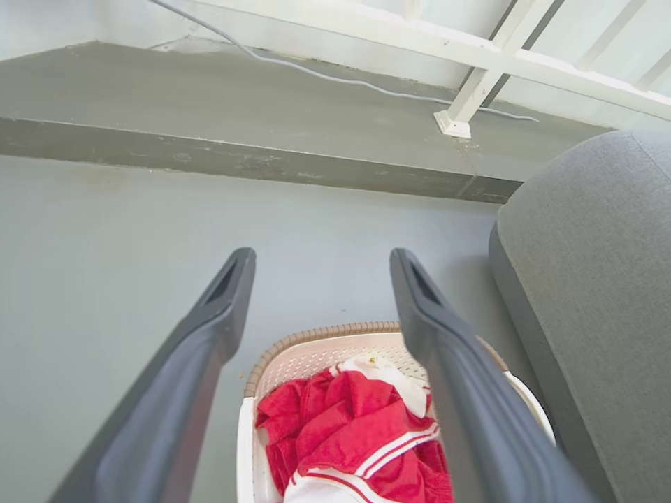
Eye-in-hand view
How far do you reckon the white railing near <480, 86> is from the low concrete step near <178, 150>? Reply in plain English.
About 58.6 cm apart.
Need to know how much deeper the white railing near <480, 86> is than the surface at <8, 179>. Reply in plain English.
22.8 cm farther.
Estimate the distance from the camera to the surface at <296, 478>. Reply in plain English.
The camera is 33.9 cm from the surface at <296, 478>.
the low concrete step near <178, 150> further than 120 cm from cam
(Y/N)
N
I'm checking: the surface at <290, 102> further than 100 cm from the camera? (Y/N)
N
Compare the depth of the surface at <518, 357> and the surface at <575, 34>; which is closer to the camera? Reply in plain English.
The surface at <518, 357> is closest.
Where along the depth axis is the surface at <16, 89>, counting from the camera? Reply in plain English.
Depth: 45.5 cm.
